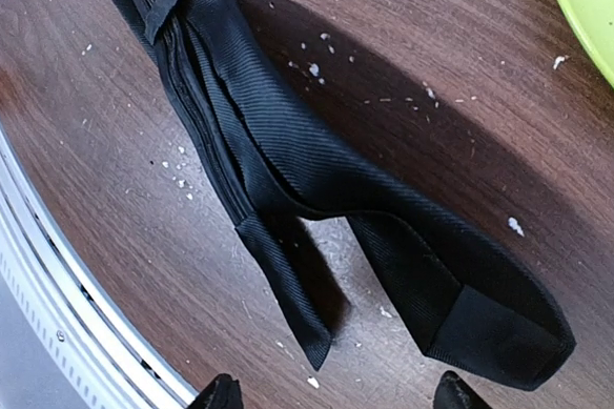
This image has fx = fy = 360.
So if the arm pushes the gripper 70 millimeters forward, do the fingertips end up past the fabric at x=470, y=306 or not?
[A] No [B] Yes
Answer: B
Keeping the camera still, which direction would the fabric at x=470, y=306 have to move to be centred left-to-right in the image? Pick left or right.
[A] left [B] right
Answer: A
